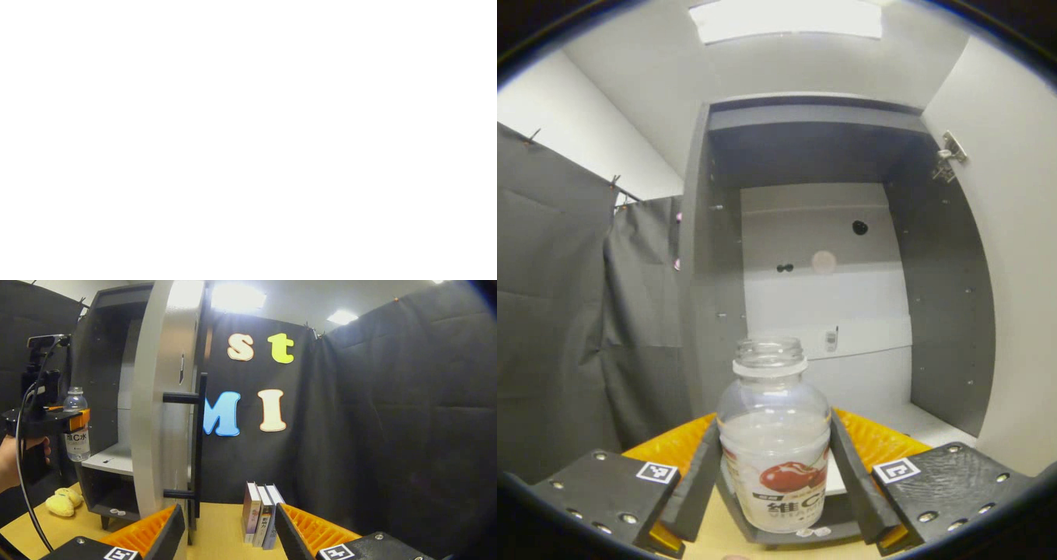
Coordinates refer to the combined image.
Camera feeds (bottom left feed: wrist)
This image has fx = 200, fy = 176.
spatial distance the surface at (379, 473) to the surface at (376, 383)	0.45 m
farther object (the surface at (376, 383) | the surface at (271, 353))	The surface at (271, 353)
the surface at (109, 399)/the surface at (282, 393) closer to camera	The surface at (109, 399)
the surface at (390, 385) depth value	0.66 m
the surface at (208, 422) vs the surface at (379, 473) nearer camera	The surface at (379, 473)
